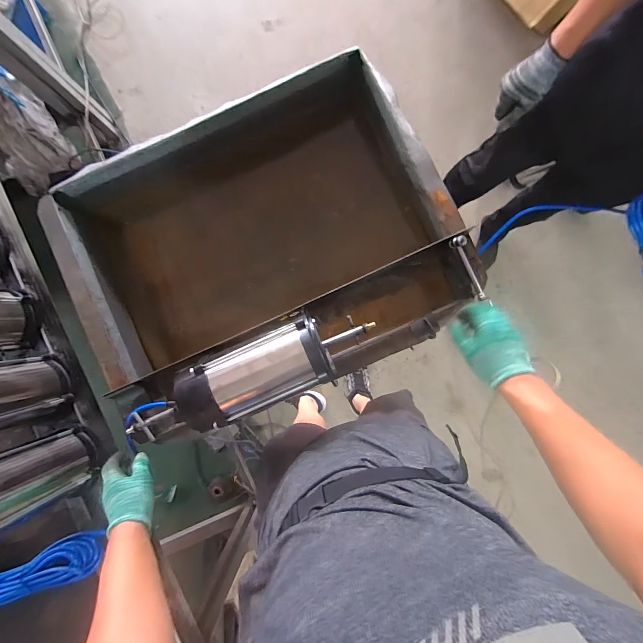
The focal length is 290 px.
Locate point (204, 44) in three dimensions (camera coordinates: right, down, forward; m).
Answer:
(-0.534, -1.264, 1.326)

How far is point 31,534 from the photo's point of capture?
0.586 m

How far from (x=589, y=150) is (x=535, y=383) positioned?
61.9 centimetres

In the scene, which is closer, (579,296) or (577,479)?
(577,479)

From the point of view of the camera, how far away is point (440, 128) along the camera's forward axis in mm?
1341

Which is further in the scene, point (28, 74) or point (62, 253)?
point (28, 74)

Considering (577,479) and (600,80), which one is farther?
(600,80)

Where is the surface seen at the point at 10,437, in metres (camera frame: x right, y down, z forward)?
(-0.629, 0.234, 0.587)

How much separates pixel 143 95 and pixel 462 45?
1.419 meters

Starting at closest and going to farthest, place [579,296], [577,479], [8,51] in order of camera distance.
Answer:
[577,479], [8,51], [579,296]

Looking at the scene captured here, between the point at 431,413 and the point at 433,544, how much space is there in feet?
3.853

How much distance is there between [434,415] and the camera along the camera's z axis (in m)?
1.311

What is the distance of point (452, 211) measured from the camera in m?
0.556

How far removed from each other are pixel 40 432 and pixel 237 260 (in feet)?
1.770

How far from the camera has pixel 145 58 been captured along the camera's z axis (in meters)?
1.302

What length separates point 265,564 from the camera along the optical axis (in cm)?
34.4

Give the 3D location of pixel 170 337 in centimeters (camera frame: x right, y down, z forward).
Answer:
(-39.7, 4.2, 76.7)

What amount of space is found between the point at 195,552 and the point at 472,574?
1.426m

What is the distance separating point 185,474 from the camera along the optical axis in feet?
4.458

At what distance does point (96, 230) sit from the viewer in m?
0.655

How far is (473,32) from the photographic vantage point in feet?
3.986

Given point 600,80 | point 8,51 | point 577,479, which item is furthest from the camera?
point 8,51

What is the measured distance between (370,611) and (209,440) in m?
1.158
